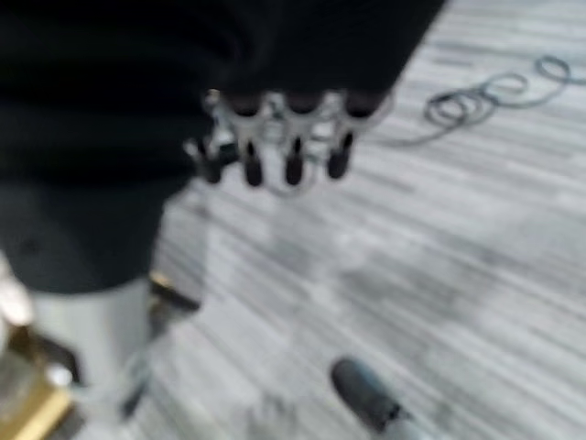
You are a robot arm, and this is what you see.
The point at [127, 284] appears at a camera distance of 10.4 cm.
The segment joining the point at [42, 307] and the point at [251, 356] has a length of 54.4 cm.
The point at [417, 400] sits 48.6 cm from the camera.
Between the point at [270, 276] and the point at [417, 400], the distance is 36.5 cm.
